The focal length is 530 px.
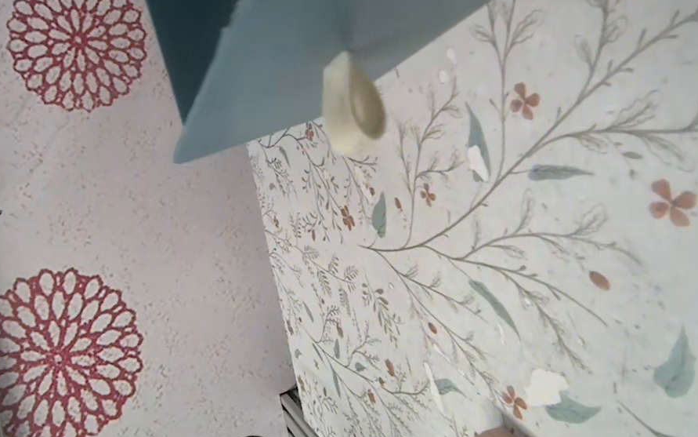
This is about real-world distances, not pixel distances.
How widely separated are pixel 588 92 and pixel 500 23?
4.7 cm

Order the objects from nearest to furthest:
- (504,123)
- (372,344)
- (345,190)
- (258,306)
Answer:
(504,123) → (345,190) → (372,344) → (258,306)

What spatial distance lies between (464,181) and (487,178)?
17 mm

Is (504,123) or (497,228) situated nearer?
(504,123)

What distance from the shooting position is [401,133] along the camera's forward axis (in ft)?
1.035

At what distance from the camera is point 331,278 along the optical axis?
0.466 m

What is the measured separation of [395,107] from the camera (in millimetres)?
314

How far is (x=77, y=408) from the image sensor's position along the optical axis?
2.053ft

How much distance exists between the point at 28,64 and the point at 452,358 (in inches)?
22.61

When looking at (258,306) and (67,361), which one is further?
(258,306)

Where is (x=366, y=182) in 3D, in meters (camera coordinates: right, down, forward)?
(0.008, -0.024, 0.369)

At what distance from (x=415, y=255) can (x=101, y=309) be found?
18.56 inches

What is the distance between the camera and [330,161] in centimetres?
41.1

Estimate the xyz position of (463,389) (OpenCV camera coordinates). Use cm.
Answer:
(6.0, 8.9, 32.8)

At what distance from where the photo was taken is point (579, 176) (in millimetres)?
220

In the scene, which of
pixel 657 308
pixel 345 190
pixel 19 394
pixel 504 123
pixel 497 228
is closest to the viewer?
pixel 657 308

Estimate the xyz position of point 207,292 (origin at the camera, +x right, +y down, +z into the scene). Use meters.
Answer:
(-0.194, 0.092, 0.696)

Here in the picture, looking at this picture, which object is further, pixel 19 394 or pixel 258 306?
pixel 258 306

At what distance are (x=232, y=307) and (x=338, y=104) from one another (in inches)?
24.48

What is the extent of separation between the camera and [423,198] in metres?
0.312

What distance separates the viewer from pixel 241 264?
71.6 cm

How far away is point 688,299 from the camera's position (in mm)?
198

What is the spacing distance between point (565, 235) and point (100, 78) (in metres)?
0.583
